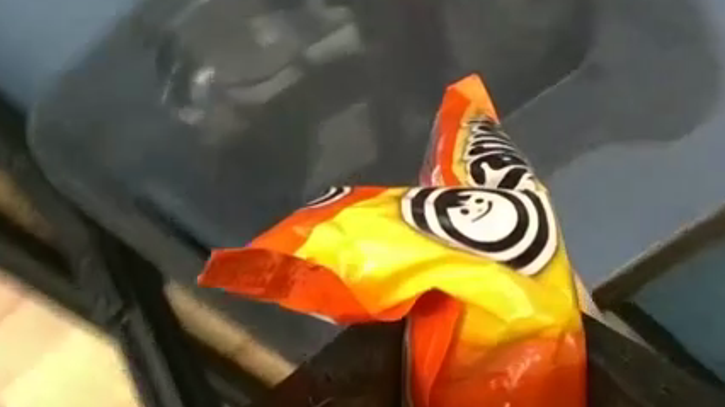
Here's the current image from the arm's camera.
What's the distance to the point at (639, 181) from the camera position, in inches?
11.3 in

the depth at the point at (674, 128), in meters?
0.270 m

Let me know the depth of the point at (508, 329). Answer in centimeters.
7.6 cm

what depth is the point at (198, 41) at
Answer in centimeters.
25.2 cm

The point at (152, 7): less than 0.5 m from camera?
yes

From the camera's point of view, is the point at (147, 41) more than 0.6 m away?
no

